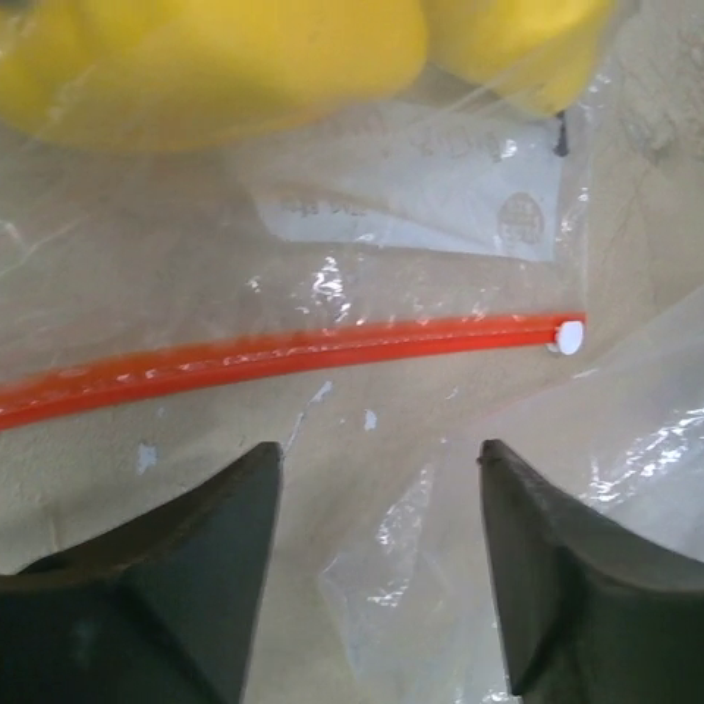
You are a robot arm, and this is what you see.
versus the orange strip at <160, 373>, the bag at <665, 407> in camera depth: farther
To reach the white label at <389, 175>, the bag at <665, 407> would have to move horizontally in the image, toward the left.
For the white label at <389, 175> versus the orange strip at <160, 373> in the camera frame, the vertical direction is up.
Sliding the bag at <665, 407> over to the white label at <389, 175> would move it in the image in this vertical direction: up.
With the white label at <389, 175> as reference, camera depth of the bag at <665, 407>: farther.
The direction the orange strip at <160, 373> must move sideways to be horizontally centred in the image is right.
